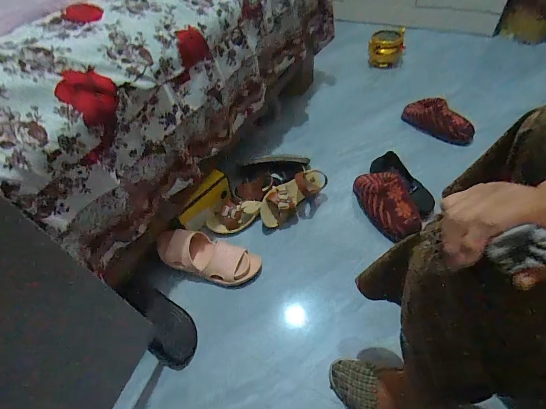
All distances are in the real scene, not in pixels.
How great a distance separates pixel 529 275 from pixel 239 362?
23.10 inches

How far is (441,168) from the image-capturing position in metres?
0.97

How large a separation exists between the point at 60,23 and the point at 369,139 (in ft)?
2.79

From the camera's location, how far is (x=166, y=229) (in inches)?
30.71

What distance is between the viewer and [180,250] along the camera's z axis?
78.6 cm

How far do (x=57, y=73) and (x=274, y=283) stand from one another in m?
0.59

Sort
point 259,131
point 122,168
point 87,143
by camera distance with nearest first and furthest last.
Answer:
point 87,143 → point 122,168 → point 259,131

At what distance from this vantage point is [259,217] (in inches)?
34.33

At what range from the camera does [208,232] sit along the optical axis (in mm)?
823

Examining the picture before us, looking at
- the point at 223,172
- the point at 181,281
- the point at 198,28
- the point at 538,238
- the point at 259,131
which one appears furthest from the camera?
the point at 259,131

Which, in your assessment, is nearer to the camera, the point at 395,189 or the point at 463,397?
the point at 463,397

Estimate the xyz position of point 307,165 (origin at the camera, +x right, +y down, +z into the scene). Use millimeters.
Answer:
(110, -123, 980)

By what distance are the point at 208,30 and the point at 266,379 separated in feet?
2.49

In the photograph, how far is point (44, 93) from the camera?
1.466 feet

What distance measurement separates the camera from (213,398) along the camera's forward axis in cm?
62.3

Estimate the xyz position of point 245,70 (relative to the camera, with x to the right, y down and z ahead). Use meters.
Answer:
(-0.074, -0.353, 0.816)

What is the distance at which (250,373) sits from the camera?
65.1 centimetres

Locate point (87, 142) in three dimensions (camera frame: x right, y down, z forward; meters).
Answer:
(-0.291, -0.097, 0.486)

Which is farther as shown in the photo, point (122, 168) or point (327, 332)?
point (327, 332)

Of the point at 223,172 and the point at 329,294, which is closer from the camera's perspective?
the point at 329,294

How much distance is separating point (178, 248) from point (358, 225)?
494 mm

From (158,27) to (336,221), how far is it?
628 mm

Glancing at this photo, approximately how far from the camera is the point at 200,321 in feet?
2.37
